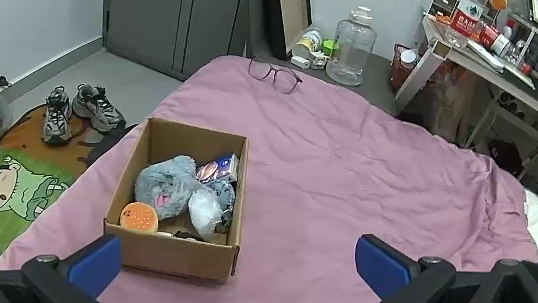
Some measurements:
If I'm looking through this camera, how far away is the cardboard box at (161, 140)?

55.0cm, roughly.

I'm curious how wide the grey plush toy at (164, 186) is.

My estimate is 8.7cm.

What's the z-distance of the grey plush toy at (164, 186) from the camera?

48.6cm, roughly.

Can you measure the grey plush toy at (164, 186) to the cardboard box at (161, 140)?

~9.3cm

